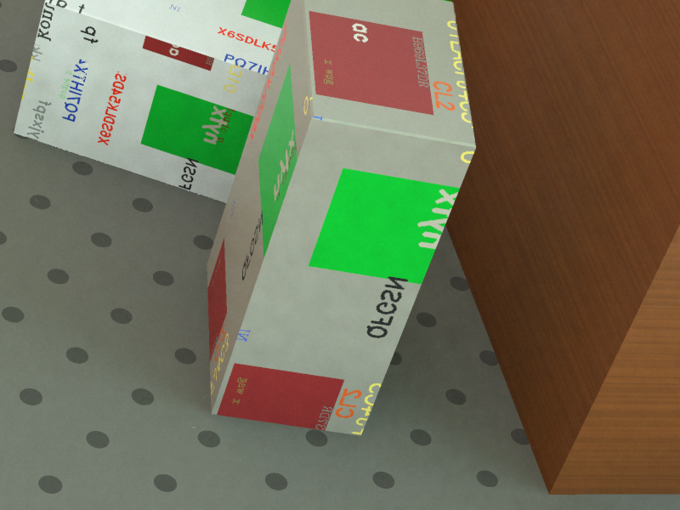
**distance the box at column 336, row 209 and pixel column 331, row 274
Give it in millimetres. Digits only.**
35

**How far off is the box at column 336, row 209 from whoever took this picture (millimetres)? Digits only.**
957

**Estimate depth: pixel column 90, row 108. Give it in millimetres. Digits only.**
1114

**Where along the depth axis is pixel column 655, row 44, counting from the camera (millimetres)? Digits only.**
972

